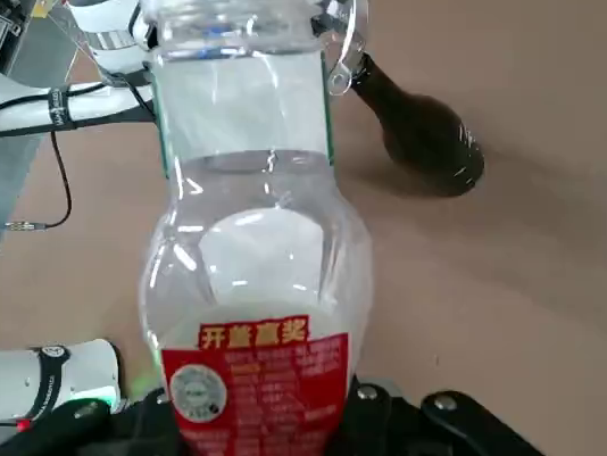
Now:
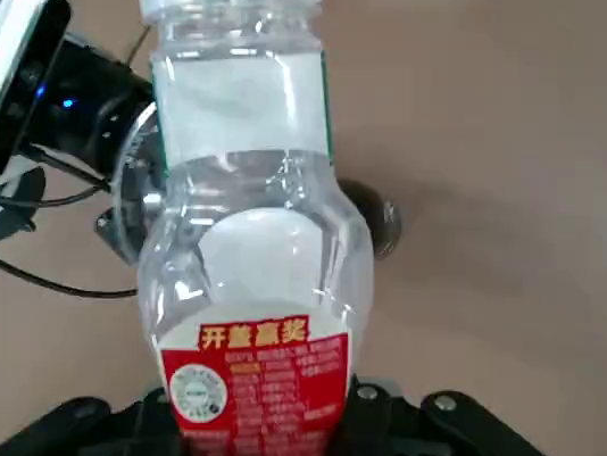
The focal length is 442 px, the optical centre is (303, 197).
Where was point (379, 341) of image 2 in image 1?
[440, 271]
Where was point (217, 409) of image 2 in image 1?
moved
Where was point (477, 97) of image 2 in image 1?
[582, 52]
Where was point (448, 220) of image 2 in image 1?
[529, 166]
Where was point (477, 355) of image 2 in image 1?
[536, 297]
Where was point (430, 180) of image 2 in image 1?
[518, 128]
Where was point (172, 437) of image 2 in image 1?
on the gripper
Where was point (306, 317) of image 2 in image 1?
moved
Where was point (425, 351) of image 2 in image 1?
[484, 286]
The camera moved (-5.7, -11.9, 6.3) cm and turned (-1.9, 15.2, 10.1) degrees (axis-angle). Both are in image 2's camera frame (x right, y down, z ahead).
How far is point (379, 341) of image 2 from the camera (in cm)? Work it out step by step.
In image 1: (440, 271)
Lens distortion: small
With the camera's turn undone = (440, 271) rotated by (1.9, -15.2, -10.1) degrees = (328, 239)
Disparity in y = 239 - 341 = -102 px
Pixels from centre = 239 - 197 = 42 px
Depth = (focal length * move down - pixels from centre * move ahead) / disparity = (442 * (-11.9) - 42 * 6.3) / (-102) = (-5259.8 - 264.6) / (-102) = -5524.4 / (-102) = 54.2 cm
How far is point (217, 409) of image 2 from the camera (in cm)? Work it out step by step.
In image 1: it moved, so can't triangulate
Depth by eye ≈ 9.2 cm
